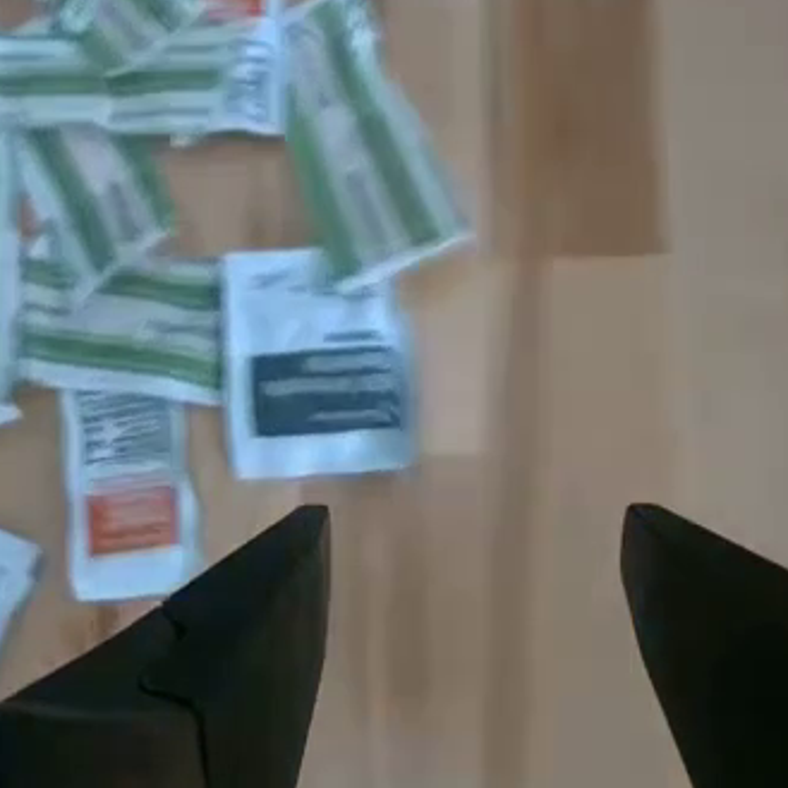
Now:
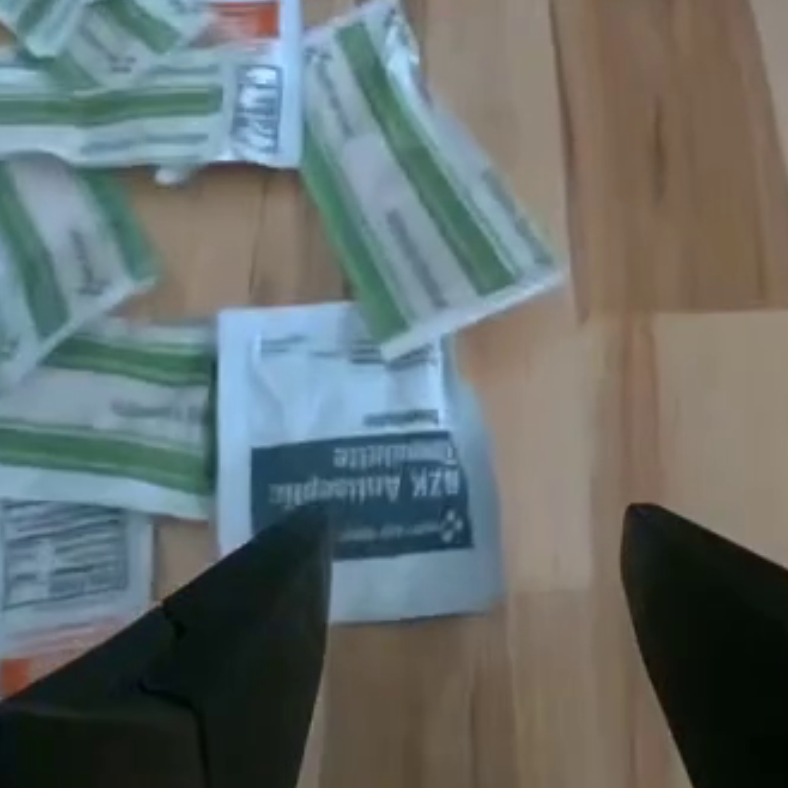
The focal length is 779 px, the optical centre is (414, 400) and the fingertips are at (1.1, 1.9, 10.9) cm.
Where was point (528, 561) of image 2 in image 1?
[439, 435]
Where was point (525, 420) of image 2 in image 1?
[443, 337]
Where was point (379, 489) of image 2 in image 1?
[338, 386]
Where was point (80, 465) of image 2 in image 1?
[130, 367]
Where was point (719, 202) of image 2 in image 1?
[606, 167]
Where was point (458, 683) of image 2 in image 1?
[389, 519]
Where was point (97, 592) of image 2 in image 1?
[148, 453]
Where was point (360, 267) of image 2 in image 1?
[326, 219]
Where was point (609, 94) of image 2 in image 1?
[526, 71]
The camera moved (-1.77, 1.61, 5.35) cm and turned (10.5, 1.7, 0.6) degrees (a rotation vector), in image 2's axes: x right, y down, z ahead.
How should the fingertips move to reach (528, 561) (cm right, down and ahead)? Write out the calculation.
In image 1: (439, 435)
Lens distortion: small
With the camera's turn undone = (439, 435) rotated by (-10.5, -1.7, -0.6) degrees = (417, 581)
Disparity in x = 417 - 528 = -111 px
Pixels from centre = 417 - 414 = 3 px
Depth = (focal length × move right - pixels from centre × move ahead) / disparity = (779 × (-1.77) - 3 × 5.35) / (-111) = (-1378.83 - 16.05) / (-111) = -1394.88 / (-111) = 12.6 cm
Right of the camera = (x - centre x) × depth / focal length = (528 - 414) × 12.6 / 779 = 1.8 cm
Down from the camera = (y - centre y) × depth / focal length = (561 - 400) × 12.6 / 779 = 2.6 cm
Offset = (right, down, depth) - fingertips = (1.8, 2.6, 12.6) - (1.1, 1.9, 10.9) = (0.7, 0.7, 1.7) cm
Is that point where the fingertips would close? maybe
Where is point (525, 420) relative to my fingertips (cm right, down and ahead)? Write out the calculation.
In image 1: (443, 337)
Lens distortion: small
With the camera's turn undone = (443, 337) rotated by (-10.5, -1.7, -0.6) degrees = (420, 480)
Disparity in x = 420 - 525 = -105 px
Pixels from centre = 420 - 414 = 6 px
Depth = (focal length × move right - pixels from centre × move ahead) / disparity = (779 × (-1.77) - 6 × 5.35) / (-105) = (-1378.83 - 32.1) / (-105) = -1410.93 / (-105) = 13.4 cm
Right of the camera = (x - centre x) × depth / focal length = (525 - 414) × 13.4 / 779 = 1.9 cm
Down from the camera = (y - centre y) × depth / focal length = (420 - 400) × 13.4 / 779 = 0.3 cm
Offset = (right, down, depth) - fingertips = (1.9, 0.3, 13.4) - (1.1, 1.9, 10.9) = (0.8, -1.6, 2.5) cm
Is that point where the fingertips would close? no
